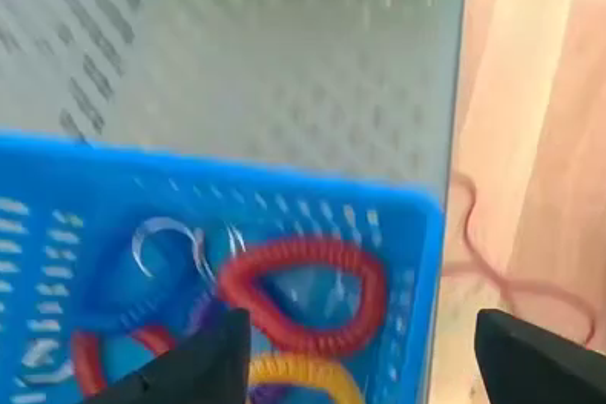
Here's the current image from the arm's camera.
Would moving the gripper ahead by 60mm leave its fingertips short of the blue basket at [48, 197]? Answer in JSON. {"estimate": true}
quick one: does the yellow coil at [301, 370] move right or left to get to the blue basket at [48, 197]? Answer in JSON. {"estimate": "left"}
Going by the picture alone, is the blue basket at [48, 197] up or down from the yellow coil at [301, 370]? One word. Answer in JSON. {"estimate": "up"}
